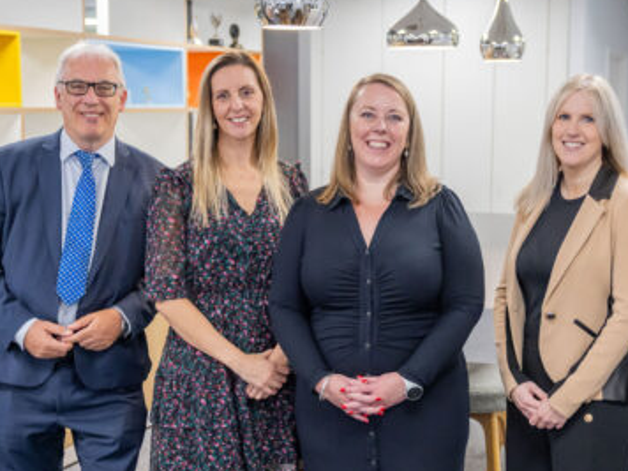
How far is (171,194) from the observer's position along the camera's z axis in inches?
103

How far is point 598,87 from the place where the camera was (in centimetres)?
244

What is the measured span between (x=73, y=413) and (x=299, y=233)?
2.51ft

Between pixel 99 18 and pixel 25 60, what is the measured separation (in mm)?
666

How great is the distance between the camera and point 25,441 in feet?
8.78

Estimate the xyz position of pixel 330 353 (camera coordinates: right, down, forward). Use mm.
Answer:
(41, 289, 2502)

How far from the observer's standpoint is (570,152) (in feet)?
8.01

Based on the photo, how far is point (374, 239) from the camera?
2489 millimetres

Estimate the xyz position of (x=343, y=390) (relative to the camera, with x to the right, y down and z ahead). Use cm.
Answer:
(7, 36, 240)

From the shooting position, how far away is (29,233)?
8.81 feet

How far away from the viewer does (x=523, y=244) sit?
2521 mm

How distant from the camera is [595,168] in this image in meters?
2.47

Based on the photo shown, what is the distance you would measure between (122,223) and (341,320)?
65 cm

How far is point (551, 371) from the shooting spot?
95.6 inches

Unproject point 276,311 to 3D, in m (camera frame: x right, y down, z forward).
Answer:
(-0.09, 0.19, 2.53)

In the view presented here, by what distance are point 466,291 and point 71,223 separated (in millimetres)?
1035

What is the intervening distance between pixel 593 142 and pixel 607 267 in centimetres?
30

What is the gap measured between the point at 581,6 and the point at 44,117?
16.0ft
